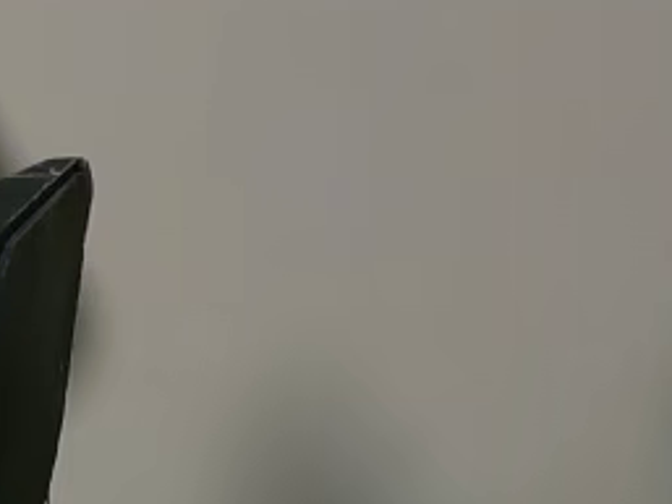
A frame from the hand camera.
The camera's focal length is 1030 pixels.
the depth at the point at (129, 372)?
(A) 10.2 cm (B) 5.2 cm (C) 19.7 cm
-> C
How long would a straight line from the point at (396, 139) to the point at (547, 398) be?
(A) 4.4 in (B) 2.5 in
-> B
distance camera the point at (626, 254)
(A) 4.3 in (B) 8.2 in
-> B
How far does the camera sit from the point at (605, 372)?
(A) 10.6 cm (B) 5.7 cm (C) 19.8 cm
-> C
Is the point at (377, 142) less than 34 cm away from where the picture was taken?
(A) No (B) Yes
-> B
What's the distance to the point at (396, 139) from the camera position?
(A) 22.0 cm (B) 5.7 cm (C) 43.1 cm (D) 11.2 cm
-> A
